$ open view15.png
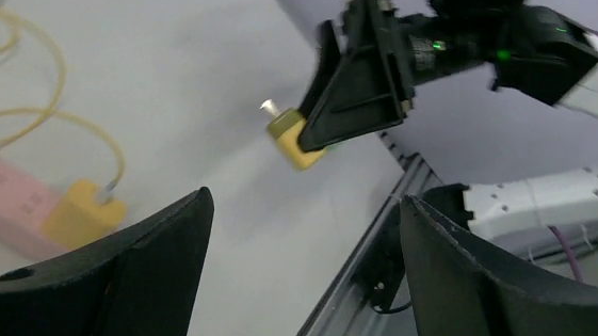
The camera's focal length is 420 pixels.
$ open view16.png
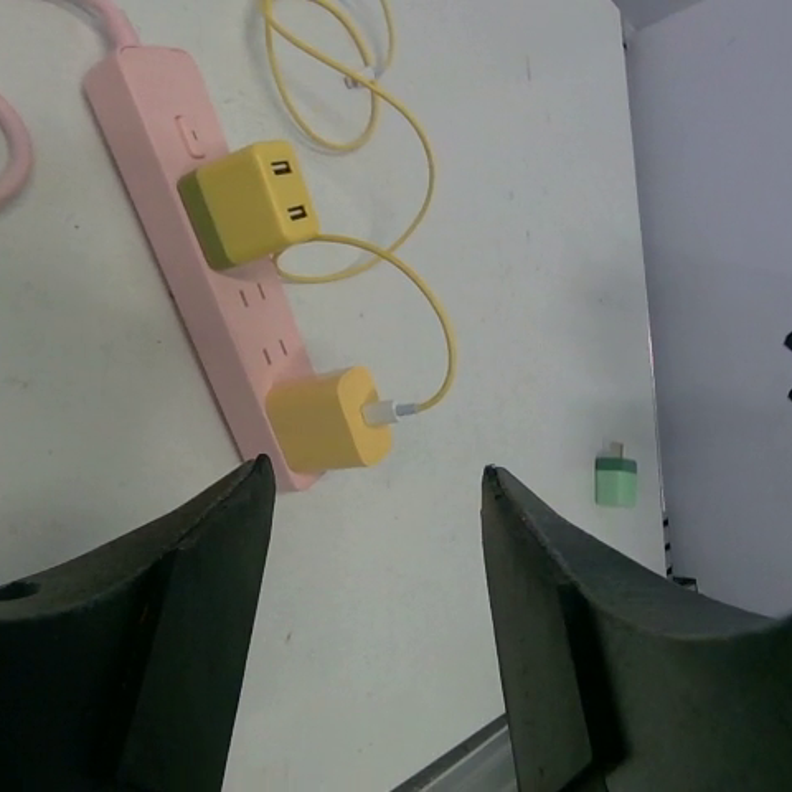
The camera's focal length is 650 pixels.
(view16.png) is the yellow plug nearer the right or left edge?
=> left
